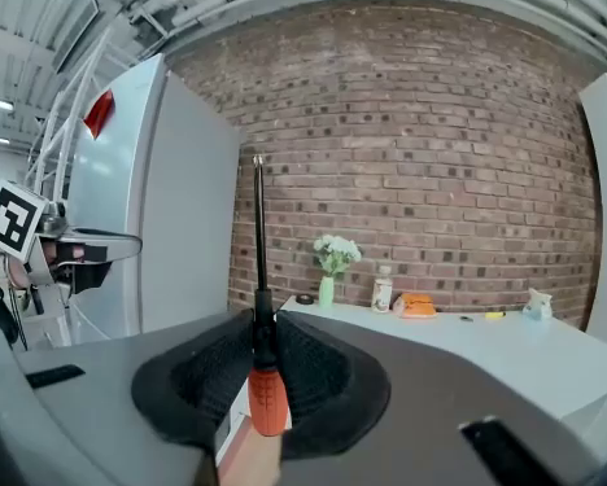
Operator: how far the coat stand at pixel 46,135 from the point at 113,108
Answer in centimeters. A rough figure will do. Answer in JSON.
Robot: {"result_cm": null}
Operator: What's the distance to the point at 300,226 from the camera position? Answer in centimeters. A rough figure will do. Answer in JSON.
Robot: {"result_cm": 88}
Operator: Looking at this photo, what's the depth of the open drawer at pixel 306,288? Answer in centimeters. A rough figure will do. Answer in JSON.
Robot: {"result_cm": null}
